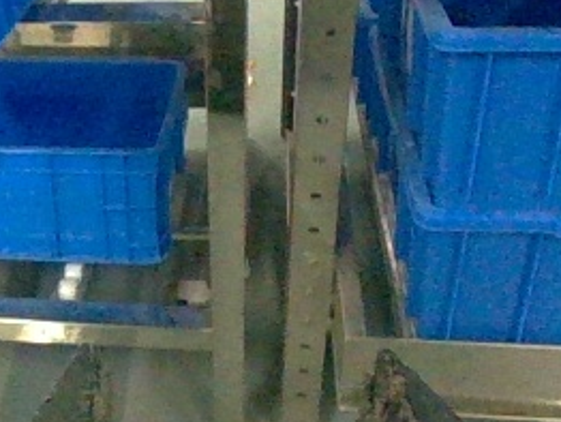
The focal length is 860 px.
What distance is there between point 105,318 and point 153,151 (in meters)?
0.210

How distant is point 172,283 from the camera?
141.4 centimetres

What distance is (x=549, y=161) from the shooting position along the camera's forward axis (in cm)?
77.9

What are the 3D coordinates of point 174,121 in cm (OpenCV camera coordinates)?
(-13.8, -11.5, 109.5)

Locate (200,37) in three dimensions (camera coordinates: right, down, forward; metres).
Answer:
(-0.073, -0.157, 0.769)

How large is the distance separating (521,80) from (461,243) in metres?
0.168

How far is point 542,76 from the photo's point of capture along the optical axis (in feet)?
2.389

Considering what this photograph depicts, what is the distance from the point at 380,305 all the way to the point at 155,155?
319mm

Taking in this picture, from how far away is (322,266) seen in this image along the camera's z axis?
0.988 metres

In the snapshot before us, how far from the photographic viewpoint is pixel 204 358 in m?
1.319

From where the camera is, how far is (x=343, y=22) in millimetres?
786

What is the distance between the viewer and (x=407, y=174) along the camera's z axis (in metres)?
0.855

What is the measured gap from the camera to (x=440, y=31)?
0.717 meters

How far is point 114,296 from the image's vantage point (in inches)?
51.51

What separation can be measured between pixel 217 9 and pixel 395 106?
11.09 inches

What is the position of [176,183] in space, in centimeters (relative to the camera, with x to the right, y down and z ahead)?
(-13.8, -3.6, 112.3)
